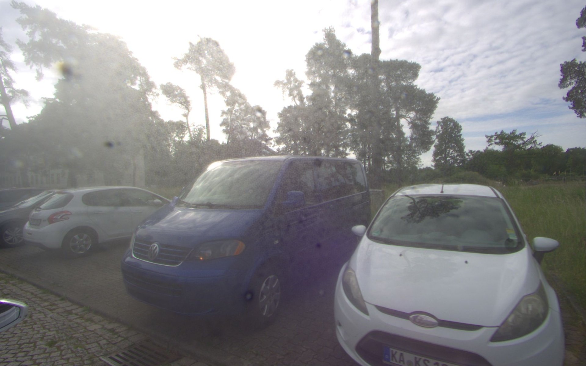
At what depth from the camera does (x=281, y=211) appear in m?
3.50

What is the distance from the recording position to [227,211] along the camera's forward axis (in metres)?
3.28

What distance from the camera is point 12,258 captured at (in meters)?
6.48

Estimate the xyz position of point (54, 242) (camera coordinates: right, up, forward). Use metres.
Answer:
(-4.93, -1.08, 6.19)

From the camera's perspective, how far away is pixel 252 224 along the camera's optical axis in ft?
10.2

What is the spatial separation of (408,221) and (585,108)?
146 ft

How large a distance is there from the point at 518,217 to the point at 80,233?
7.74m

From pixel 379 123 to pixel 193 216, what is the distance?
13.7 metres

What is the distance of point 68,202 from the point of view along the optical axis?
21.2ft

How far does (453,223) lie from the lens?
4499 mm

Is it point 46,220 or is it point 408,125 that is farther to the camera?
point 408,125

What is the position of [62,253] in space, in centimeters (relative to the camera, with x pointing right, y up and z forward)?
(-530, -144, 687)

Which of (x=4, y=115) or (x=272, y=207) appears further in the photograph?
(x=4, y=115)

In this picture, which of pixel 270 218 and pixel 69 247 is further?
pixel 69 247

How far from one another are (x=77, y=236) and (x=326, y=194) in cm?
561

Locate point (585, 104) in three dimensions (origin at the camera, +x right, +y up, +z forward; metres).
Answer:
(34.02, 9.46, 34.94)

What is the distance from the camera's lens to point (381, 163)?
15.5m

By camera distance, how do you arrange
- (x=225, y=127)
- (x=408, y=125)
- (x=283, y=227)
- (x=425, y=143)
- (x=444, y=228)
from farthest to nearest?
(x=225, y=127) > (x=408, y=125) > (x=425, y=143) > (x=444, y=228) > (x=283, y=227)

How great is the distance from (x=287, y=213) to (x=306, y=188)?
81 centimetres

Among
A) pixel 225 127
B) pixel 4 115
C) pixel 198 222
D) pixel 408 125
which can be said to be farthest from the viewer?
pixel 225 127

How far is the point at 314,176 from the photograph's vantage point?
4.39 metres

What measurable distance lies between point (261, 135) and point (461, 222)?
5787cm

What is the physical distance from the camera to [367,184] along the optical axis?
247 inches
